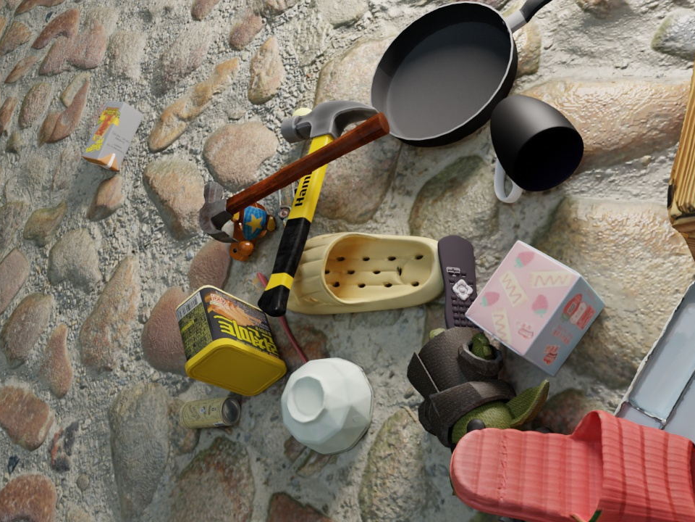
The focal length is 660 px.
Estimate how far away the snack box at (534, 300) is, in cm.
66.8
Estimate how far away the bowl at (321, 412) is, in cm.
79.1
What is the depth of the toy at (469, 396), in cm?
67.4
